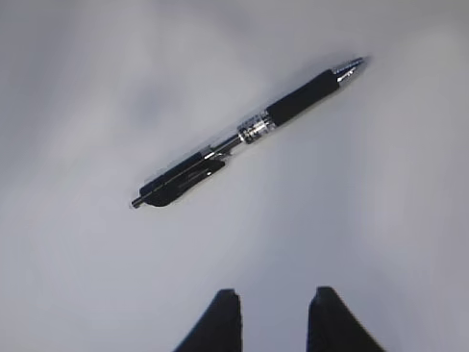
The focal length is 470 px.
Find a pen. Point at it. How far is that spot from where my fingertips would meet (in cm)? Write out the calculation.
Where the fingertips would meet: at (272, 301), depth ≈ 12.1 cm
Pen: at (169, 187), depth ≈ 25.7 cm
Ahead = object depth - fingertip depth = 25.7 - 12.1 = 13.6 cm
Right of the fingertips ≈ -5.7 cm
Down from the fingertips ≈ -3.4 cm
Total distance = √(ahead² + right² + down²) = √(13.6² + (-5.7)² + (-3.4)²) = 15.1 cm
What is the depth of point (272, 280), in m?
0.27
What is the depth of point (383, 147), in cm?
24.8
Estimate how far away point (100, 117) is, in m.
0.27
